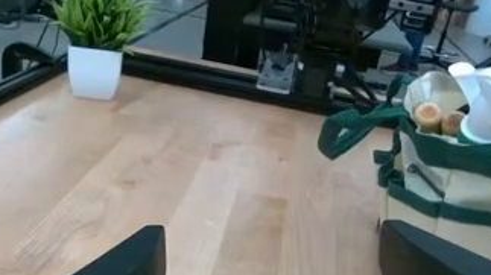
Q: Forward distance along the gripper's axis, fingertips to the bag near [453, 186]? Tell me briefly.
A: About 16.4 cm, forward only.
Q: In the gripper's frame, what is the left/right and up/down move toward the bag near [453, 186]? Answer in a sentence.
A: It's 12.3 cm to the right and 5.9 cm down in the gripper's frame.
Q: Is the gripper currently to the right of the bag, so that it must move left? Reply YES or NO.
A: NO
